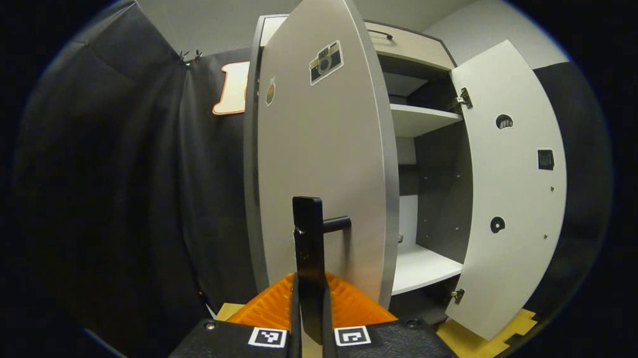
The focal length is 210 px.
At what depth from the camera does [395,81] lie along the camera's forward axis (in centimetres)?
50.5

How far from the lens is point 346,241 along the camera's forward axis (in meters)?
0.133

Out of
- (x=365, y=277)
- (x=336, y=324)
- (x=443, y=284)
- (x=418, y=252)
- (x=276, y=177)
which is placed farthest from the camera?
(x=418, y=252)

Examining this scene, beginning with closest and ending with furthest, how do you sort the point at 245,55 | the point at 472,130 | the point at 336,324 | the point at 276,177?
the point at 336,324
the point at 276,177
the point at 472,130
the point at 245,55

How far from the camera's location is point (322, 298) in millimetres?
94

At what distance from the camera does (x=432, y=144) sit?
1.809 ft

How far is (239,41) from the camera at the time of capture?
0.747 meters

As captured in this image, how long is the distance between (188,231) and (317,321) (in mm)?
787

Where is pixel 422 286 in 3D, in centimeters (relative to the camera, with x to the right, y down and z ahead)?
(24.9, 28.4, 36.9)

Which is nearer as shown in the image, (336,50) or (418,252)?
(336,50)

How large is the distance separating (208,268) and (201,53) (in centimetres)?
118.2

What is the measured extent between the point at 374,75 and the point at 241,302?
100.4 centimetres

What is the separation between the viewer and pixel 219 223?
0.690 metres

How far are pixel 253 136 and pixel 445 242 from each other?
0.593 m

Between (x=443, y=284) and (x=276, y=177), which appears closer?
(x=276, y=177)

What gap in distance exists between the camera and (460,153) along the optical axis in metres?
0.424

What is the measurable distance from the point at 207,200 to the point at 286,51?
2.190ft

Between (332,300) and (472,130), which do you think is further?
(472,130)

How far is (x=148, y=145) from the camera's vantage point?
0.473 m

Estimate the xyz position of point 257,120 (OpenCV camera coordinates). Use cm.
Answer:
(-9.6, -10.5, 29.7)

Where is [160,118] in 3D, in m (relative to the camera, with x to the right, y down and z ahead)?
(-0.563, -0.255, 0.528)

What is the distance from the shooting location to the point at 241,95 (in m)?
0.684

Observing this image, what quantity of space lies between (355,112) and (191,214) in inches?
30.74
